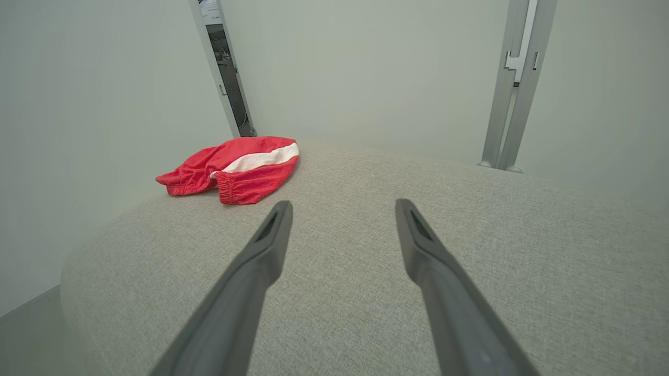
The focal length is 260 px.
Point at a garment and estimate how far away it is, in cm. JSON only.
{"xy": [247, 165], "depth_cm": 40.8}
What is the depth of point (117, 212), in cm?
74.9
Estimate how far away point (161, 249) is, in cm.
32.7
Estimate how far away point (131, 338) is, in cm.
24.0
